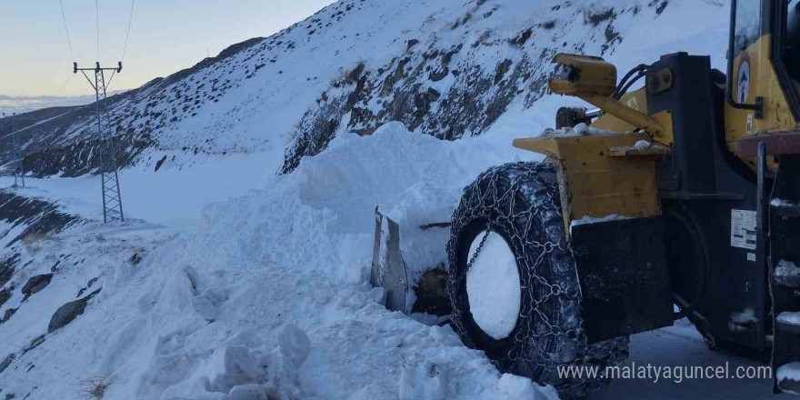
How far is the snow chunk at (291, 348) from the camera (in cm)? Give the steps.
Edges: (279, 330), (307, 356)
Real size ~ 25.8 cm
Size in the image = sqrt((307 - 279)**2 + (356 - 330)**2) = 38 px
Focal length ~ 610 px
Depth = focal length * real size / size in the image = 610 * 25.8 / 38 = 414.2 cm
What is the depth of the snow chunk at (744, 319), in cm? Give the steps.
Edges: (728, 320), (758, 320)
Real size ~ 14.4 cm
Size in the image = 758 - 728 = 30 px
Depth = focal length * real size / size in the image = 610 * 14.4 / 30 = 292.8 cm
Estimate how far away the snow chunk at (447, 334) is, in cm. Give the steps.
Edges: (428, 332), (462, 342)
Real size ~ 23.4 cm
Size in the image = sqrt((462 - 428)**2 + (342 - 332)**2) = 35 px
Depth = focal length * real size / size in the image = 610 * 23.4 / 35 = 407.8 cm
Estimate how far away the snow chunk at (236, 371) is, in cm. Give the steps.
Edges: (210, 375), (265, 375)
Real size ~ 32.1 cm
Size in the image = 265 - 210 = 55 px
Depth = focal length * real size / size in the image = 610 * 32.1 / 55 = 356.0 cm
